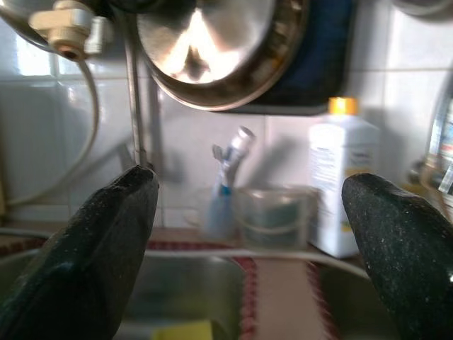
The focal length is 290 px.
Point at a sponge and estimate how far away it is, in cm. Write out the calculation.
Position in the image: (199, 329)
Edge pixels: (156, 330), (211, 330)
Size in the image = 211 − 156 = 55 px
Physical size ≈ 8.8 cm
Depth = focal length × physical size ÷ size in the image = 290 × 8.8 ÷ 55 = 46.4 cm
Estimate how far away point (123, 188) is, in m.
0.077
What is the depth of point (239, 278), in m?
0.393
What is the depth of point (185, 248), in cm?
44.3
